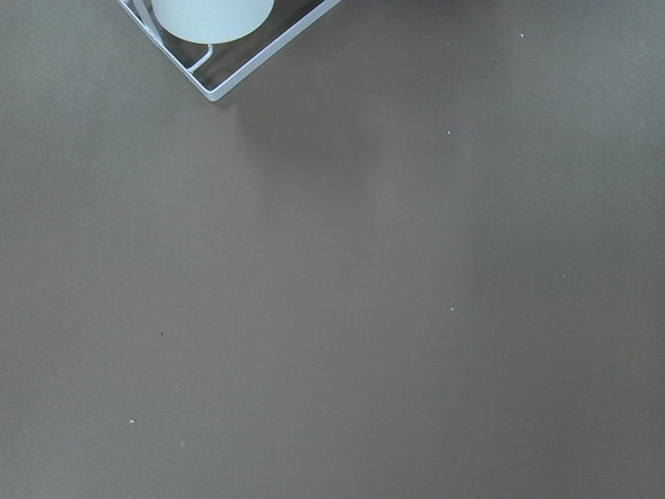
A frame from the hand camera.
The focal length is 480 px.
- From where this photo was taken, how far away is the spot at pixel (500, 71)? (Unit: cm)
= 39.9
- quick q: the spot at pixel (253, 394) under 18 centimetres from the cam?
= No
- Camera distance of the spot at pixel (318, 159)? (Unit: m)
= 0.375
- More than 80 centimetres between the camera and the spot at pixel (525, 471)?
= No
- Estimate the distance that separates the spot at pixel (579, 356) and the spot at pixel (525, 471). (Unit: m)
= 0.094
